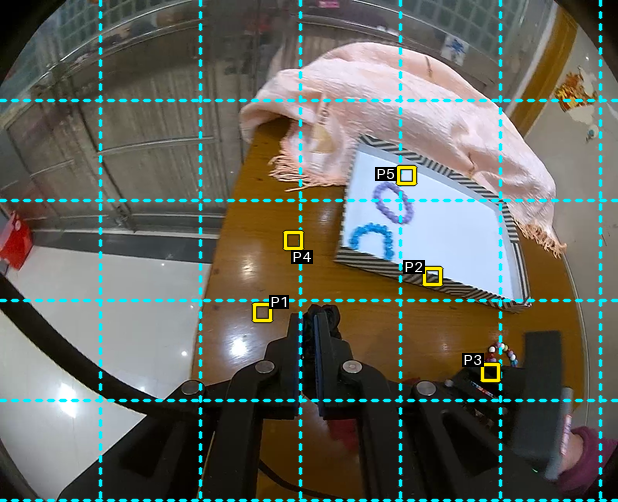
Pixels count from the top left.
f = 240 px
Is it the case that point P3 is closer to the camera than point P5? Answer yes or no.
Yes.
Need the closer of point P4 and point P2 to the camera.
Point P2.
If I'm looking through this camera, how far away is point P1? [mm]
233 mm.
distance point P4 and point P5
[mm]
234 mm.
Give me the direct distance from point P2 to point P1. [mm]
187 mm.
